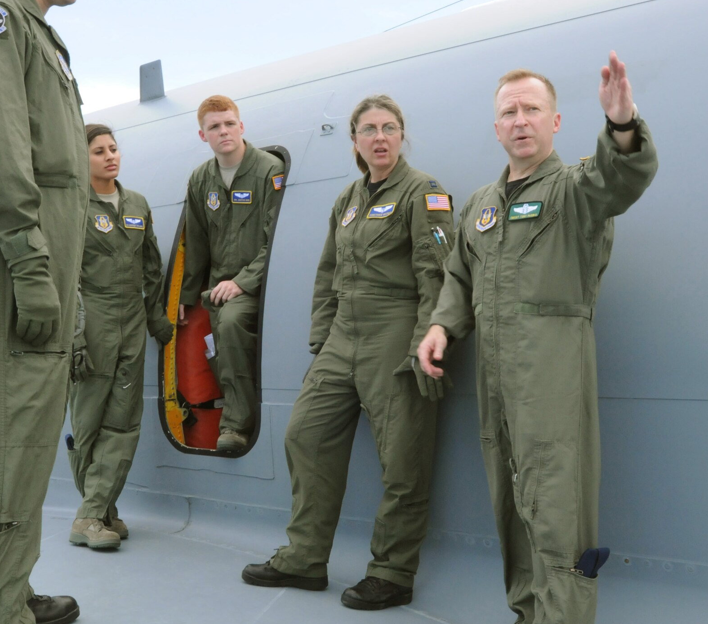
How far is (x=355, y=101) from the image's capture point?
3592 mm

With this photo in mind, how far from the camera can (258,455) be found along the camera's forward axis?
356cm

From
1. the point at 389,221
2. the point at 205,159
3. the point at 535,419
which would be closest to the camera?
the point at 535,419

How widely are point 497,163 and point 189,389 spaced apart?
2.13 meters

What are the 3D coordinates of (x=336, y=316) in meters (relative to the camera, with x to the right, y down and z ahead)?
(-0.07, 0.02, 3.18)

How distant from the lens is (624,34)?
2766mm

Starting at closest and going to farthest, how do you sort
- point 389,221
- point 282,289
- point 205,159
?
point 389,221 → point 282,289 → point 205,159

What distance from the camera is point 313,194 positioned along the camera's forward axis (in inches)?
141

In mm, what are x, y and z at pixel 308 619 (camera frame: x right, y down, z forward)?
(-161, 1081, 2747)

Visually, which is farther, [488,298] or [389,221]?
[389,221]

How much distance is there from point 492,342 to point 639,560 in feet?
2.83

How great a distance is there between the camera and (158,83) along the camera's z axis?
499cm

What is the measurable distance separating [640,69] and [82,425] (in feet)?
9.56

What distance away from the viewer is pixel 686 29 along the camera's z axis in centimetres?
262

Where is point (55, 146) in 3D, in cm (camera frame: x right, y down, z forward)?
(-88, -49, 229)

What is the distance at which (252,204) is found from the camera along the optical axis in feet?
12.8

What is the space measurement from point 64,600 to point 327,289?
4.98ft

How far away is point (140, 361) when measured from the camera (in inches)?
153

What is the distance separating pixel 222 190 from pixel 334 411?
149 centimetres

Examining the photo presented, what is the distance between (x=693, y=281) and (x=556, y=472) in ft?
2.53

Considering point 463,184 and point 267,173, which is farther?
point 267,173

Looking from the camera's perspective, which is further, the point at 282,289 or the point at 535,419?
the point at 282,289

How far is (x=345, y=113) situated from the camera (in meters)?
3.61
